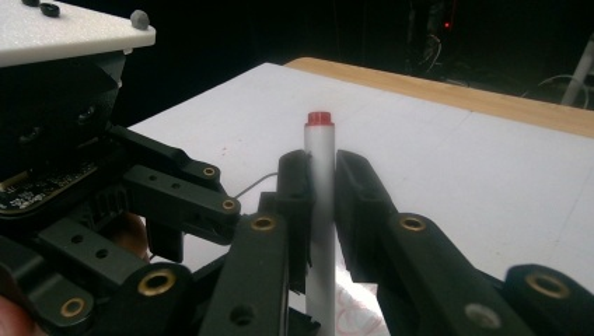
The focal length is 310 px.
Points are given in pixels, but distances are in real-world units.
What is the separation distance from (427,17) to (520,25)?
0.477m

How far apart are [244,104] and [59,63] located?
0.374 m

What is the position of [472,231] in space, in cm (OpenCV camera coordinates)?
(13.7, 5.0, 23.5)

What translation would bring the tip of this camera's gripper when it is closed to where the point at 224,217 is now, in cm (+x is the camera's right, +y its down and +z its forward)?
(-3.7, 1.3, 0.8)

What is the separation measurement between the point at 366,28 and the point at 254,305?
1.438 metres

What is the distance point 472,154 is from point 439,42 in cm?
177.1

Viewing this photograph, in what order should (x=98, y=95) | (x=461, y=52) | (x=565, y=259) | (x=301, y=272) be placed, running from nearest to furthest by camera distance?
(x=301, y=272) < (x=98, y=95) < (x=565, y=259) < (x=461, y=52)

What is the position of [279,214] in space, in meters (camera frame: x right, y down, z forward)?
(-0.004, 0.011, 0.073)

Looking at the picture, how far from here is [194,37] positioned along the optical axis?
120.7cm

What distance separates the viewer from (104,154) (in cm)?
11.8

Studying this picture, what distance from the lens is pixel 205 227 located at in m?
0.127

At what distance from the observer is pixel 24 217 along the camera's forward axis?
3.52 inches

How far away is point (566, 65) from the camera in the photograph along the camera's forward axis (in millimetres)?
1310

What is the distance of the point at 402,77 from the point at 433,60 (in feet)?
5.026

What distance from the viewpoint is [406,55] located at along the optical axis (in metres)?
1.736

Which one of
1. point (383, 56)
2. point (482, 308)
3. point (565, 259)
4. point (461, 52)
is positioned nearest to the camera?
point (482, 308)

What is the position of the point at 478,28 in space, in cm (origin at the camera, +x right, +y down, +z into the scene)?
(96.6, -73.9, 160.5)

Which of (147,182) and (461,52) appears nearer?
(147,182)

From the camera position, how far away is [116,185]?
0.121m

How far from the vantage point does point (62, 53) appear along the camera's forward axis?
0.099 m

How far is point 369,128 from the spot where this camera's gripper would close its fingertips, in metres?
0.277

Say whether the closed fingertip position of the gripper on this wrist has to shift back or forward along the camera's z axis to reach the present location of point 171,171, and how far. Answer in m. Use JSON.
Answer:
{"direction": "forward", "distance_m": 0.019}

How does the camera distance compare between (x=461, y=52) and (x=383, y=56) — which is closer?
(x=383, y=56)

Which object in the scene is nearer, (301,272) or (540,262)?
(301,272)

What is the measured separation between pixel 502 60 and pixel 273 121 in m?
1.643

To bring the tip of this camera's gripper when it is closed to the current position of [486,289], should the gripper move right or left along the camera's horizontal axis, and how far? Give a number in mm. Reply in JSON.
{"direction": "right", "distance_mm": 23}

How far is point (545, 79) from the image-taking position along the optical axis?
1406 mm
